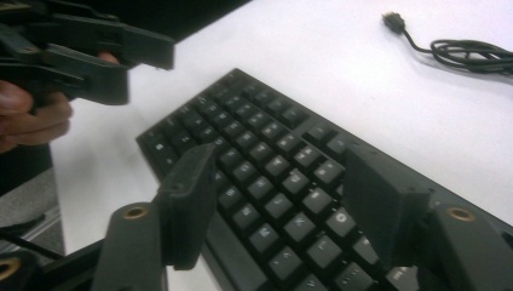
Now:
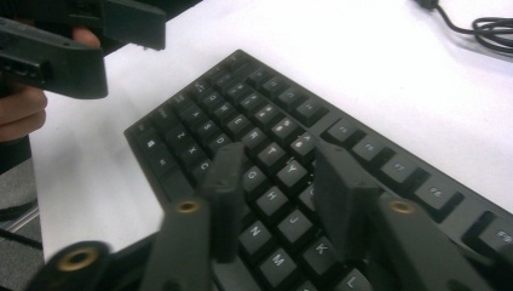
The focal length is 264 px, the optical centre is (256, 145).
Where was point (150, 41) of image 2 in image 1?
[161, 63]
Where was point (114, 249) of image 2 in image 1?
hidden
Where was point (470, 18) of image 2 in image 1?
[429, 39]
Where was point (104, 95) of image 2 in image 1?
[127, 102]
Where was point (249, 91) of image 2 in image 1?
[244, 102]
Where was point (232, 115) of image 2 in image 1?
[229, 121]
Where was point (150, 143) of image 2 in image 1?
[158, 146]
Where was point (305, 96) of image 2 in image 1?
[290, 105]
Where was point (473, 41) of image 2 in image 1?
[432, 59]
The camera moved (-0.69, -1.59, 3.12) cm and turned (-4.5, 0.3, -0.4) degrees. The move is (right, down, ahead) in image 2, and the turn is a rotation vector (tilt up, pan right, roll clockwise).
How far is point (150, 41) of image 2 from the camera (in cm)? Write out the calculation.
Match in image 1: (161, 63)
Lens distortion: small
With the camera's turn undone = (161, 63) rotated by (4.5, -0.3, 0.4) degrees = (157, 39)
Disparity in x = 157 − 150 = 7 px, too small to triangulate
Estimated depth ≈ 17.5 cm
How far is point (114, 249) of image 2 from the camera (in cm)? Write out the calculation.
Match in image 1: hidden, so can't triangulate
Estimated depth ≈ 17.4 cm
